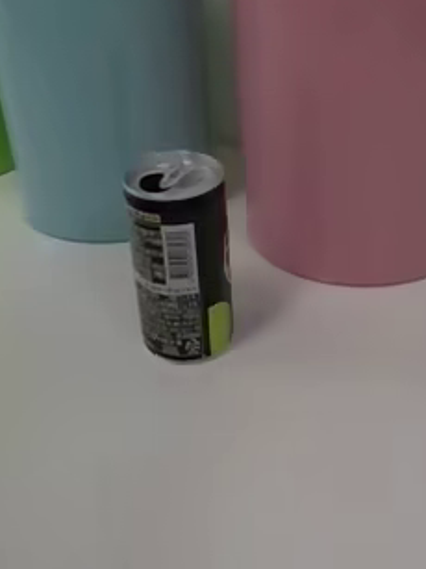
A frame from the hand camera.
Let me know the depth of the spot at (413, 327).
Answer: 41.7 centimetres
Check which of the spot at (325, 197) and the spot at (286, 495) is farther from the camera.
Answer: The spot at (325, 197)
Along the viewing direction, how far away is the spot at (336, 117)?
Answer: 39.4 centimetres
